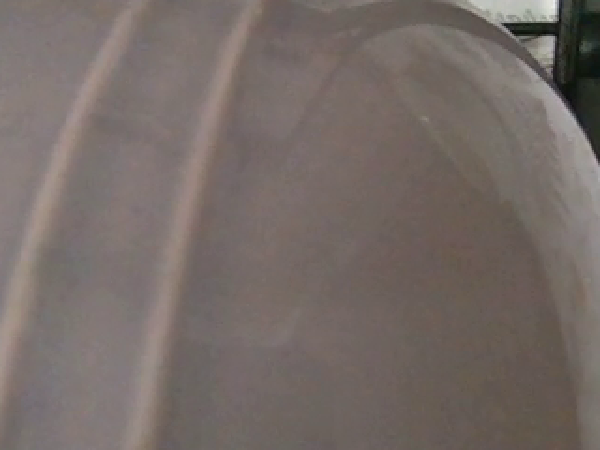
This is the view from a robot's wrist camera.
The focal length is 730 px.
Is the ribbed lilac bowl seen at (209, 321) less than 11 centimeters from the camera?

yes

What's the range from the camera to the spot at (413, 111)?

It's roughly 7.2 centimeters from the lens.

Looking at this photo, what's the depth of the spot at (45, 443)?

The spot at (45, 443) sits about 5.2 centimeters away.

